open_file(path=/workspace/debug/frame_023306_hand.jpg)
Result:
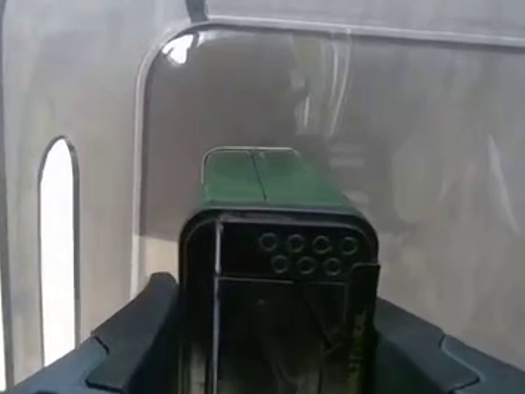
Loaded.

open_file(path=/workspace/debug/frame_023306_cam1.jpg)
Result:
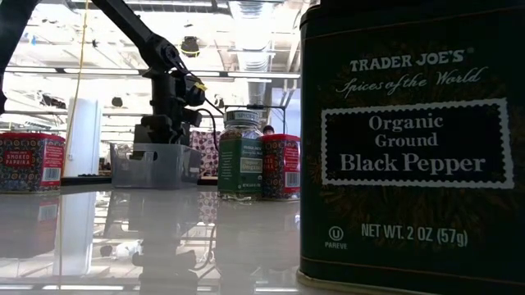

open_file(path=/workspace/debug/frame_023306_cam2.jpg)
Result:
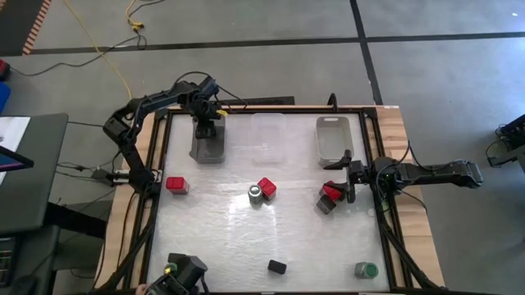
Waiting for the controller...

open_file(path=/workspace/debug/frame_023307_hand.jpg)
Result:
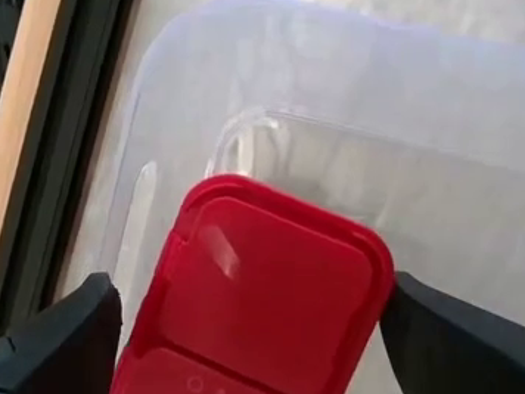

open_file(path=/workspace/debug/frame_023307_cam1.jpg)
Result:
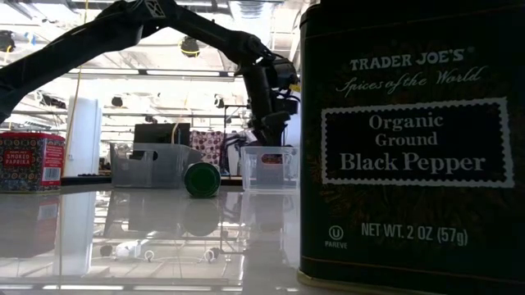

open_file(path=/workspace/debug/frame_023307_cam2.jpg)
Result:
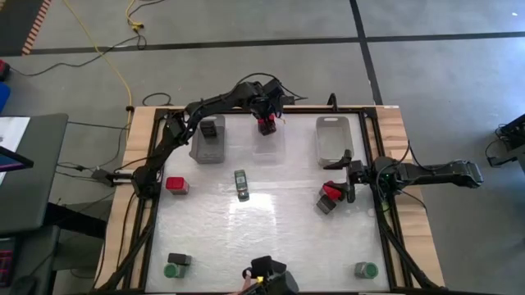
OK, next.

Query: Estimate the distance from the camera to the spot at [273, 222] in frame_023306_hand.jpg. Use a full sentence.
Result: The spot at [273, 222] in frame_023306_hand.jpg appears at a camera distance of 75 millimetres.
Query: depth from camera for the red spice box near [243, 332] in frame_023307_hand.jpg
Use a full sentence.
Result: The red spice box near [243, 332] in frame_023307_hand.jpg sits 91 millimetres from the camera.
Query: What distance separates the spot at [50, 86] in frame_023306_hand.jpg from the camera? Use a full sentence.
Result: The camera depth at the spot at [50, 86] in frame_023306_hand.jpg is 143 millimetres.
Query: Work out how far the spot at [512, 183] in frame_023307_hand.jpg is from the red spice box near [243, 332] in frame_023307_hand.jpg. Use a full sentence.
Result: The red spice box near [243, 332] in frame_023307_hand.jpg lies at a distance from the spot at [512, 183] in frame_023307_hand.jpg of about 122 millimetres.
